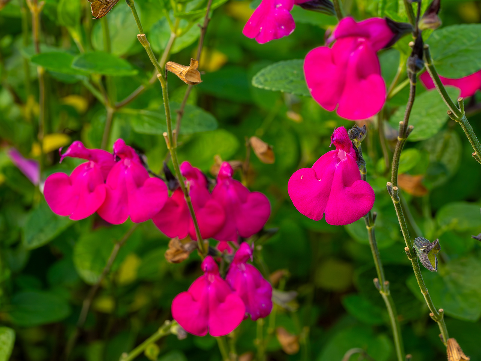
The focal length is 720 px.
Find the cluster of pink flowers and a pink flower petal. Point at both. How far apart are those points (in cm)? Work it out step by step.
Cluster of pink flowers: at (153, 199), depth: about 20.1 cm
Pink flower petal: at (332, 187), depth: about 17.7 cm
Offset in the image plane: about 4.7 cm
Depth offset = 20.1 - 17.7 = 2.4 cm
Distance = sqrt(offset in the image plane^2 + depth offset^2) = sqrt(4.7^2 + 2.4^2) = 5.3 cm
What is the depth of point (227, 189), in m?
0.21
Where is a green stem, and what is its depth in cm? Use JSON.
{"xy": [403, 220], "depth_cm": 17.5}
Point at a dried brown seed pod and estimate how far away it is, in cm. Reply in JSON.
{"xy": [185, 72], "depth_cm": 17.8}
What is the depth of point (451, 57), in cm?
23.5
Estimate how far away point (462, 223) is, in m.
0.28
